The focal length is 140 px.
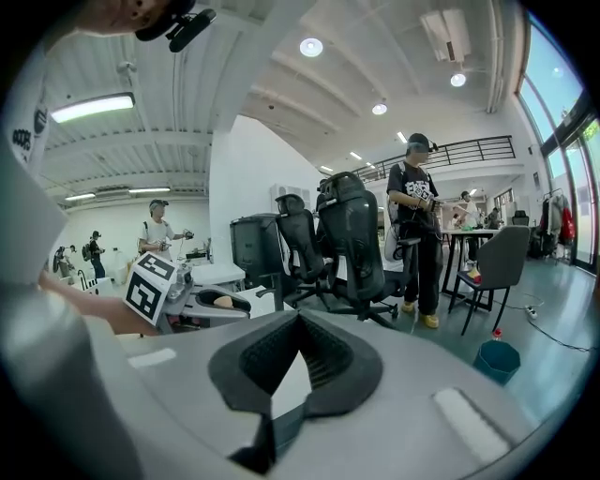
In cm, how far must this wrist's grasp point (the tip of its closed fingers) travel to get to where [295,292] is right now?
184.2

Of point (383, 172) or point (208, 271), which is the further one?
point (383, 172)

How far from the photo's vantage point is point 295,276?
1.35 m

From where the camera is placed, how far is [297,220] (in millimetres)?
1169

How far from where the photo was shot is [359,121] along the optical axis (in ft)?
15.46

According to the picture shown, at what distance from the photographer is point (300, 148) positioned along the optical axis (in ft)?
19.01

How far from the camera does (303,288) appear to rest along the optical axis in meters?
1.70

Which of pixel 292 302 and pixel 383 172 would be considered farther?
pixel 383 172

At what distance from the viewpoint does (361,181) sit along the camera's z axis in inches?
28.84

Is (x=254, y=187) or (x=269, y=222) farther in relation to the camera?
(x=254, y=187)

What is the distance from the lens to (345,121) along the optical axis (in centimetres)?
487.0

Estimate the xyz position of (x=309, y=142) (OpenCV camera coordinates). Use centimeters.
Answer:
(45.8, -443.1, 575.1)

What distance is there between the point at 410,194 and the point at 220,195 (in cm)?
202.2

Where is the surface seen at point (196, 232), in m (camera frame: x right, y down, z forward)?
(-2.959, -0.212, 3.523)

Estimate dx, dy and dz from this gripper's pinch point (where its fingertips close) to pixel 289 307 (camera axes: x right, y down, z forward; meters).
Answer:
(-0.042, 0.256, 0.502)

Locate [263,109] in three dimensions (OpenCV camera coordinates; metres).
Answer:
(-1.286, -4.668, 3.923)

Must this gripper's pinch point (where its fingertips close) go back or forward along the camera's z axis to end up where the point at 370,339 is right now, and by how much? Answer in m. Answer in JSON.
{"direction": "back", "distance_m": 0.042}

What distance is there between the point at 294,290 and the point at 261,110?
19.308 feet

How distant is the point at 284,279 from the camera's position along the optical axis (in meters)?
1.72

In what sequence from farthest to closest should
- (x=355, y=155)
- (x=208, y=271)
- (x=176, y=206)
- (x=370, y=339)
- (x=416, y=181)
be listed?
(x=355, y=155)
(x=176, y=206)
(x=208, y=271)
(x=416, y=181)
(x=370, y=339)

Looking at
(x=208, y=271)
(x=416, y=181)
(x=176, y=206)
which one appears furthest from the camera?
(x=176, y=206)

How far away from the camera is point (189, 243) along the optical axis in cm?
342.3

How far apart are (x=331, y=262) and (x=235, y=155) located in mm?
2616

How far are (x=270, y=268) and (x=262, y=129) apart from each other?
3.08m

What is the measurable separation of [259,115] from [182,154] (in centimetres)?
381.3

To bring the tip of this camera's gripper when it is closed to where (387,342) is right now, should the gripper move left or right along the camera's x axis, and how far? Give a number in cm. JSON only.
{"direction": "right", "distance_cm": 5.6}

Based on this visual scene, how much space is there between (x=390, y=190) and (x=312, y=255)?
2.809 feet
